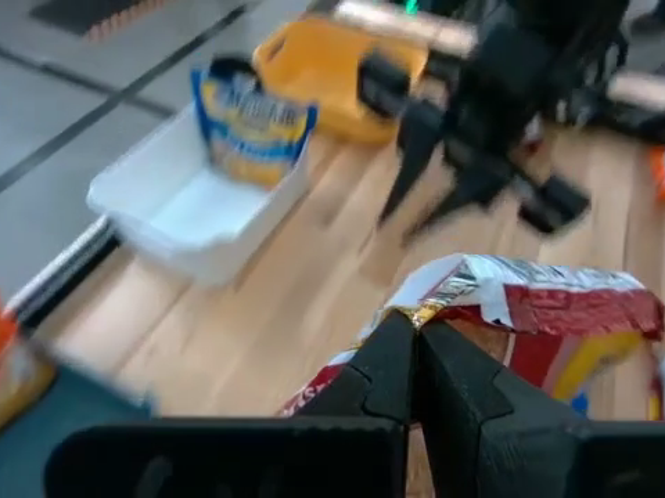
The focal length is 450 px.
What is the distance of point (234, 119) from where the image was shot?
0.488 m

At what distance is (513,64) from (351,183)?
30.9 centimetres

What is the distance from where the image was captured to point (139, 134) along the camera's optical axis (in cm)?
192.9

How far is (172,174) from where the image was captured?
501 millimetres

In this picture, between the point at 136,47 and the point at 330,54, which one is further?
the point at 136,47

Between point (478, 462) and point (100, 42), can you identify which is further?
point (100, 42)

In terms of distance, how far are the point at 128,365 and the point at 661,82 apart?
82.4 cm

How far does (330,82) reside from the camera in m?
0.667

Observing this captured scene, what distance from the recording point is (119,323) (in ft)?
1.429

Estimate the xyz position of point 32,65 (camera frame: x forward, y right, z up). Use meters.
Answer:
(2.242, -1.402, 0.863)

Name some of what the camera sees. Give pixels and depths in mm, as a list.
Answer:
- red Maruchan noodle packet (539, 325): 116 mm

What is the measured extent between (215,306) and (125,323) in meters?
0.082

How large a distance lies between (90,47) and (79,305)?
2.376 metres

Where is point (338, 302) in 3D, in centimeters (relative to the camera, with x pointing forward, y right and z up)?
(44.5, 0.7, -5.3)

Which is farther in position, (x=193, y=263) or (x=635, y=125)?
(x=635, y=125)

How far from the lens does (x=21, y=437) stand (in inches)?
14.58

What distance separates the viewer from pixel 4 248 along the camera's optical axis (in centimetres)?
158.0

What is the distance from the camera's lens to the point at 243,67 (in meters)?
0.629
